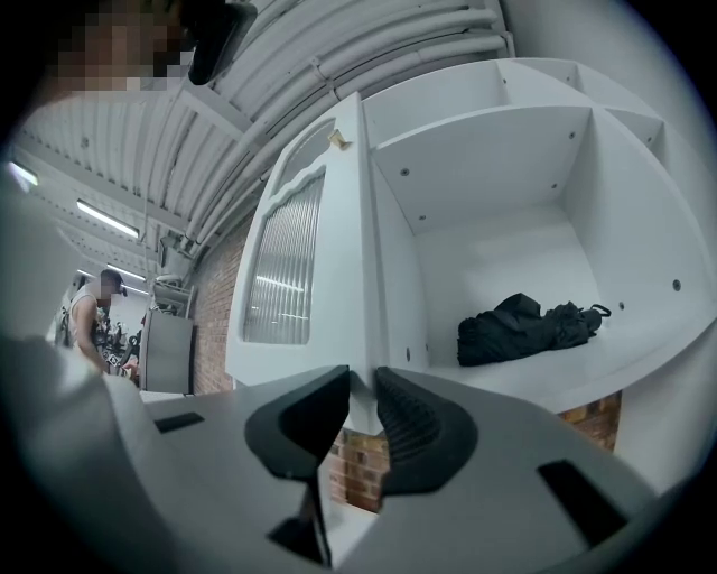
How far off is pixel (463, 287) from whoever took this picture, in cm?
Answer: 31.4 centimeters
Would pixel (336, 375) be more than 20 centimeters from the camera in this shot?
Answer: No
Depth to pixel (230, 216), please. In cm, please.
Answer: 148.4 centimeters
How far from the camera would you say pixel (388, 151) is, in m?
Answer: 0.215 meters
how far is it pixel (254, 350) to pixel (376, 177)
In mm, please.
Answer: 272 millimeters
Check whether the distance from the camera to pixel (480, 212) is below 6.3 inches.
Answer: No
